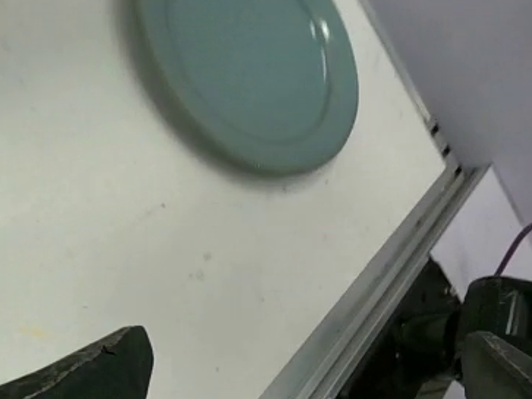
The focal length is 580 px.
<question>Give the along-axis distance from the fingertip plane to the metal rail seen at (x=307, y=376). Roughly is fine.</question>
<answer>6 inches.</answer>
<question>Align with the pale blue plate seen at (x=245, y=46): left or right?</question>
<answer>Left.</answer>
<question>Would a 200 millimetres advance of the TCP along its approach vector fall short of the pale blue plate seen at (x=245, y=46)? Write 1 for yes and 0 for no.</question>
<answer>1</answer>
